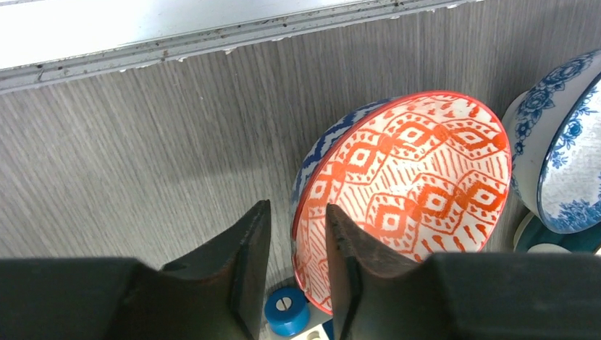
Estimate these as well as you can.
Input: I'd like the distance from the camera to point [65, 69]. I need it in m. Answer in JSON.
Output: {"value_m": 0.123}
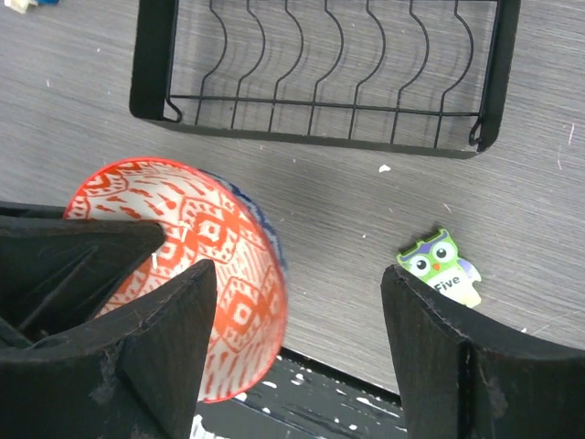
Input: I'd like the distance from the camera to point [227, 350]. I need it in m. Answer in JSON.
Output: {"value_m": 0.205}
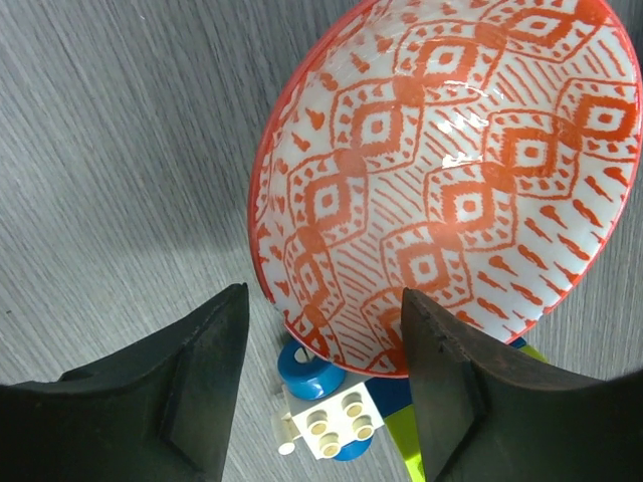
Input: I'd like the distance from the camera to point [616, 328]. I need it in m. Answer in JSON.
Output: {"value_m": 0.260}
